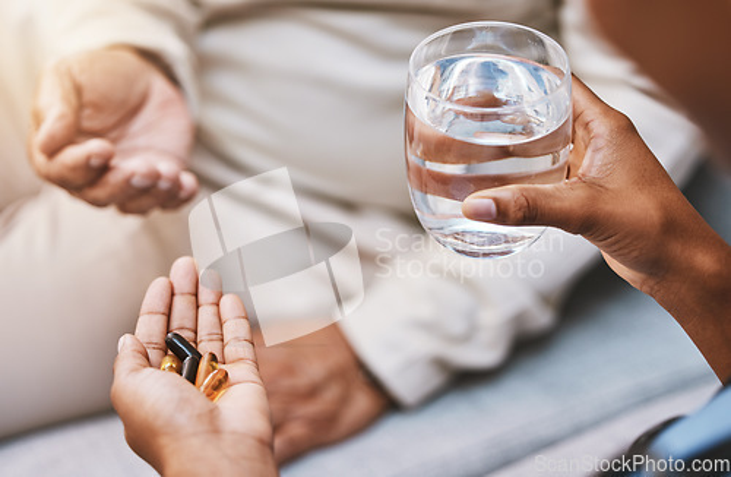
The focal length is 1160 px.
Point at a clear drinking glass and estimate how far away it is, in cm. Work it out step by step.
Pixel: (484, 128)
Opposite edges: (461, 250), (502, 22)
Span in pixels = √((502 - 461)² + (250 - 22)²) = 232 px
True span ≈ 9.5 cm
Distance = focal length · true span / span in pixels = 1160 · 9.5 / 232 = 47.5 cm
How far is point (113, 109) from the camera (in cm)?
66.0
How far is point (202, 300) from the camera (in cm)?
55.1
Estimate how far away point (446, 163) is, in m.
0.460
